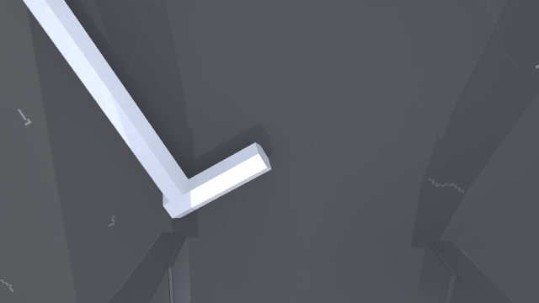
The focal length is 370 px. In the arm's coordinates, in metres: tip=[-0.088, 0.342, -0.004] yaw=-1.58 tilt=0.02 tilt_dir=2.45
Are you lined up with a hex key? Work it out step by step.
Hex key: at (136, 124)
Where the gripper would land: (301, 243)
Error right in the picture: about -0.048 m
Error up in the picture: about 0.041 m
Picture right, in the arm's axes = (cos(yaw), sin(yaw)) = (cos(-1.58), sin(-1.58)) = (-0.009, -1.000)
Picture up, in the arm's axes = (-sin(yaw), cos(yaw)) = (1.000, -0.009)
Move = error right * picture right + error up * picture up = -0.048 * (-0.009, -1.000) + 0.041 * (1.000, -0.009) = (0.041, 0.048) m
Goal = tip + move = (-0.088, 0.342) + (0.041, 0.048) = (-0.047, 0.390) m
Length of the move = sqrt(0.041^2 + 0.048^2) = 0.063 m
Lined up (within 0.02 m)? 0.063 >= 0.02, so no
